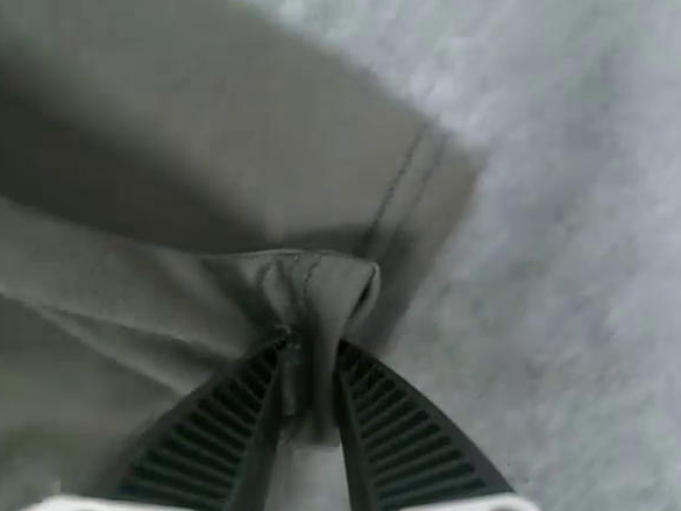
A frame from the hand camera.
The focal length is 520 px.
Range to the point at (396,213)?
14.9 cm
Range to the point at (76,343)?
14.1 cm
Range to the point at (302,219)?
14.6 cm
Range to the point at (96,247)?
13.9 cm
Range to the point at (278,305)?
14.4 cm
